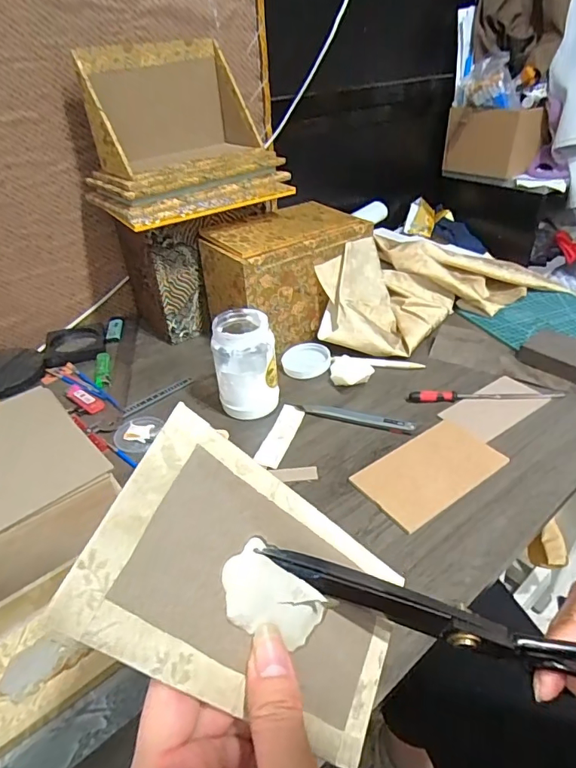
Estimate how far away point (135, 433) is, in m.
0.597
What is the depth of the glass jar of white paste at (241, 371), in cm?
61.2
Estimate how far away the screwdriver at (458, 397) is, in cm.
62.8
